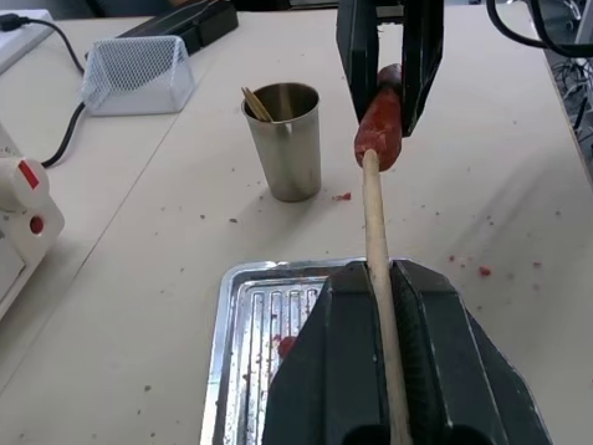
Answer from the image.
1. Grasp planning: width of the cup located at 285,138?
Something like 5.0 centimetres.
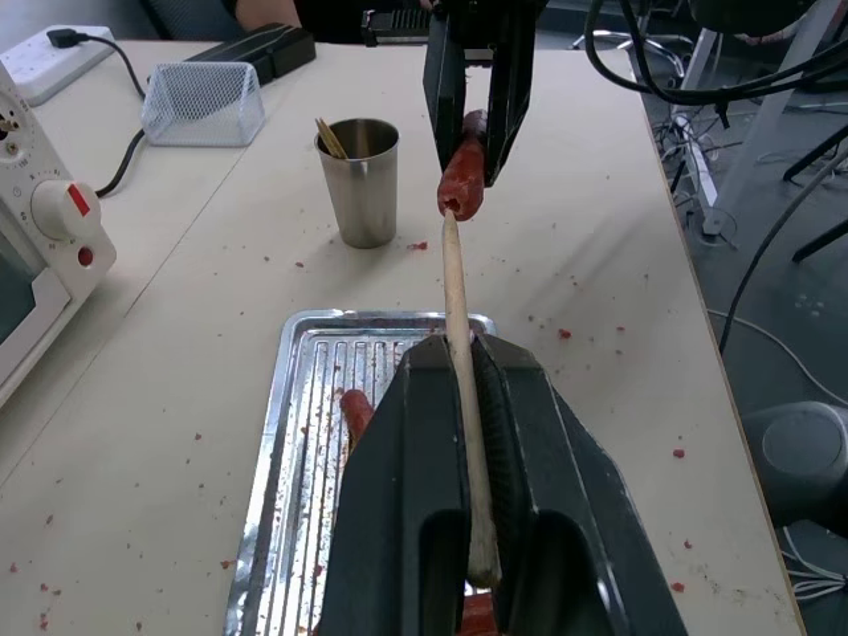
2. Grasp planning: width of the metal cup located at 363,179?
Something like 5.0 centimetres.
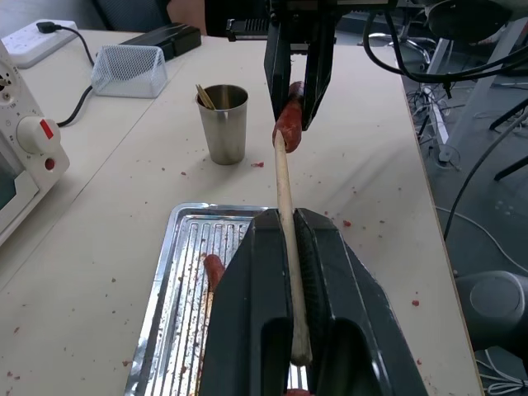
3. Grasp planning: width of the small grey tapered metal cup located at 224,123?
Something like 5.0 centimetres.
